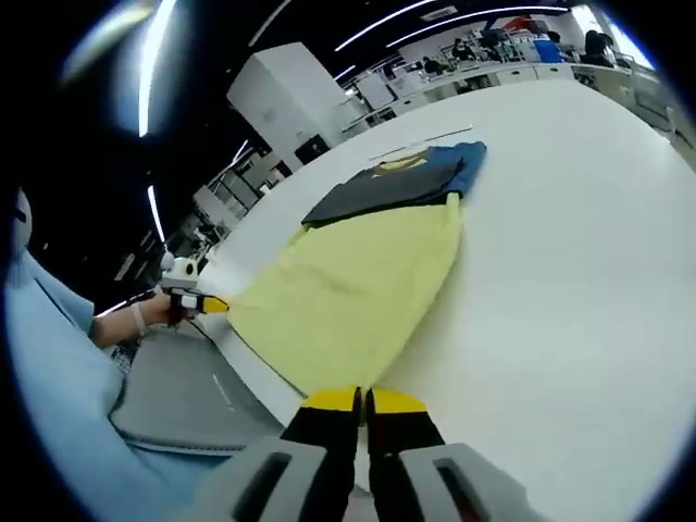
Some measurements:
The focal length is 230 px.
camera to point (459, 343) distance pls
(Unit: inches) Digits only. 5.5
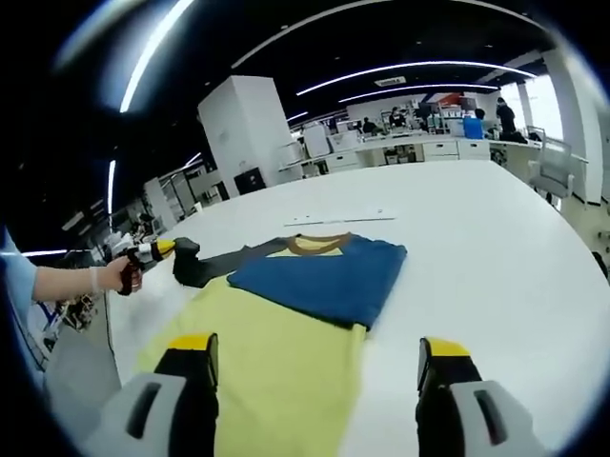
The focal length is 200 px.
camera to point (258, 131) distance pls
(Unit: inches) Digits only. 96.4
